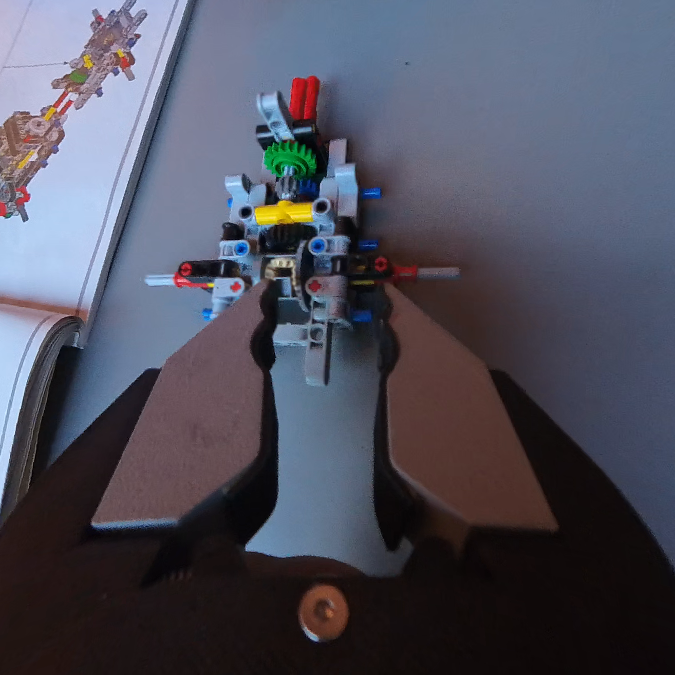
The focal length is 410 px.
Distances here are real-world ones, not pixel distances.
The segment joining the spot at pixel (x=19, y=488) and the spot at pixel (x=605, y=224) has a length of 10.4 inches.
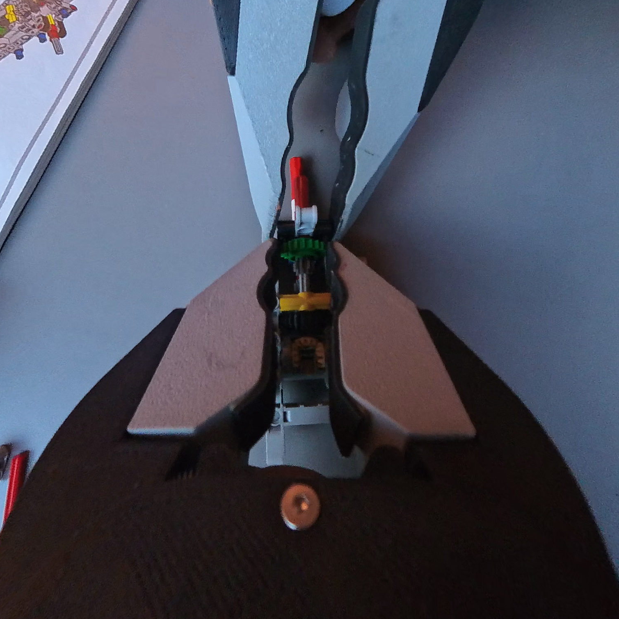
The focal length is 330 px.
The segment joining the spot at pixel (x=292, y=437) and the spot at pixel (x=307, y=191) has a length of 5.0 inches.
